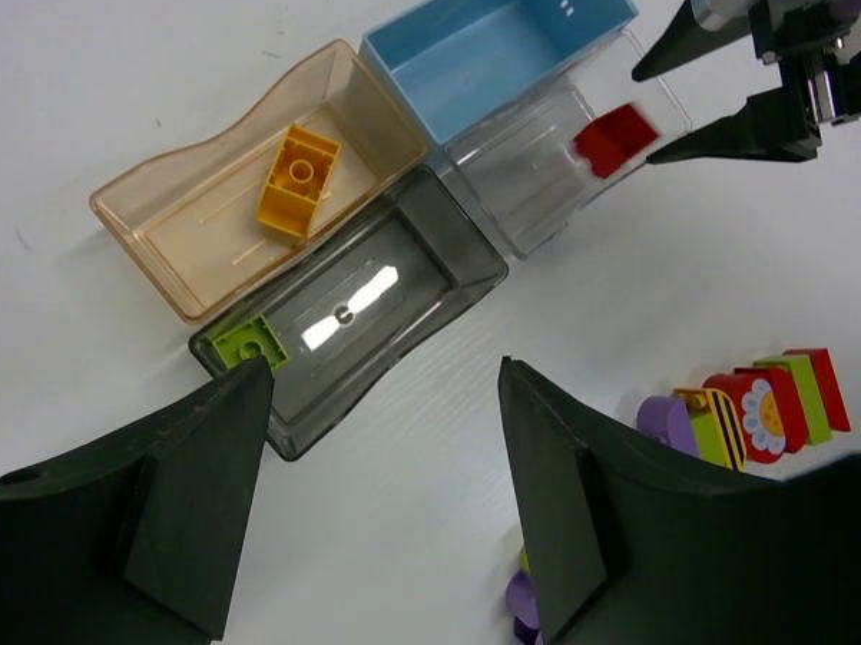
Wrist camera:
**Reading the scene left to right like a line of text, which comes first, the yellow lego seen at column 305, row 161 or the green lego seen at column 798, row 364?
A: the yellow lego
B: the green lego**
A

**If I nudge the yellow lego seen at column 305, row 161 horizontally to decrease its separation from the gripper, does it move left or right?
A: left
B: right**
B

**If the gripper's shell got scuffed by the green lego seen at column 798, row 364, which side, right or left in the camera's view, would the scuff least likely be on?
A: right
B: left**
B

